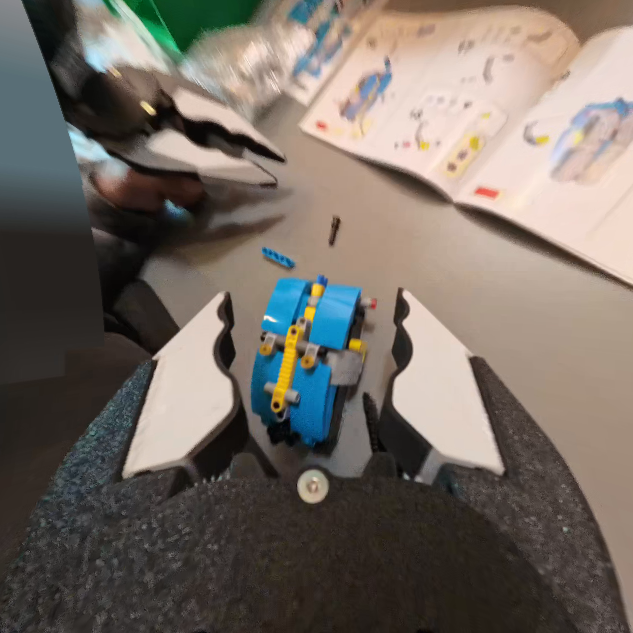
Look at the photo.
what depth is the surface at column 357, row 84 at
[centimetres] 25.3 centimetres
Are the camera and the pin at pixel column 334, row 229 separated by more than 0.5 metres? No
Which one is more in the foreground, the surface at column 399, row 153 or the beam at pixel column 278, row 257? The surface at column 399, row 153
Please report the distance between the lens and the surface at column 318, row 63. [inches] 11.1 inches
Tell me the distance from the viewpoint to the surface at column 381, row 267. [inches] 8.7 inches
